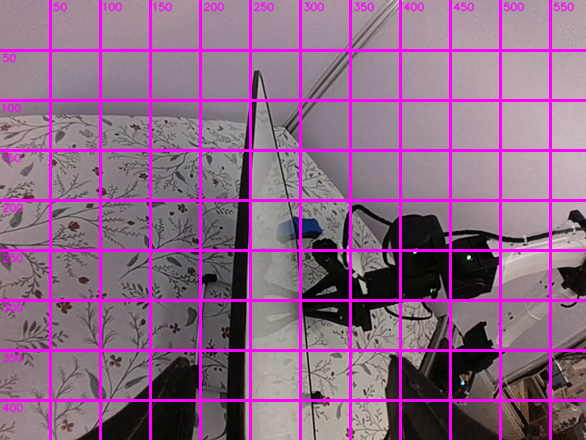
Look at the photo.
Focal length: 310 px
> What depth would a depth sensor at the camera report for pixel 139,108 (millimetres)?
approximately 540 mm
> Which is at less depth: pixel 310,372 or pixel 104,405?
pixel 104,405
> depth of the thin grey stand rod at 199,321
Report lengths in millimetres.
approximately 353 mm
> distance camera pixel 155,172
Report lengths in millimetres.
approximately 463 mm
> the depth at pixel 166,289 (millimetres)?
approximately 352 mm
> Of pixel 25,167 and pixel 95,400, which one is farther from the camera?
pixel 25,167
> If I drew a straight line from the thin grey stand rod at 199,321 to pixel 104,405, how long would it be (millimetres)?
approximately 155 mm
